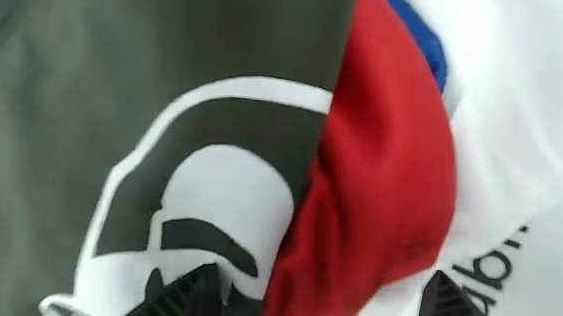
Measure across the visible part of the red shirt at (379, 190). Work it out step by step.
Physical span ~ 5.0 cm
Opposite edges: (312, 170), (452, 213)
Apparent span = sqrt((452 - 312)**2 + (213 - 170)**2) = 146 px
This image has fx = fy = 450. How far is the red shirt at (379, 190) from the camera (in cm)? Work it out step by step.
Distance = focal length * physical span / apparent span = 450 * 5.0 / 146 = 15.4 cm
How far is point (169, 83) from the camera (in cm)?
16.5
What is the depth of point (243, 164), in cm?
15.5
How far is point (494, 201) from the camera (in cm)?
15.3
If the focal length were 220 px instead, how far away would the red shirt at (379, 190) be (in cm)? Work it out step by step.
Distance = focal length * physical span / apparent span = 220 * 5.0 / 146 = 7.5 cm
